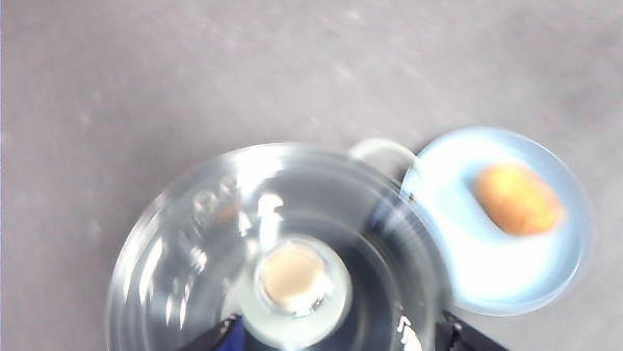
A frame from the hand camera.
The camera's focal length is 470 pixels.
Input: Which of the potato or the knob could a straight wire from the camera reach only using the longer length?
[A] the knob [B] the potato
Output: B
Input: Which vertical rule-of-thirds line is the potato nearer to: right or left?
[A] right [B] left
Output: A
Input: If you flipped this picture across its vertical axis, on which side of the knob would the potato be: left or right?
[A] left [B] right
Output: A
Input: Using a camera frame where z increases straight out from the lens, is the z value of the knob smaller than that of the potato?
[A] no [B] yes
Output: B
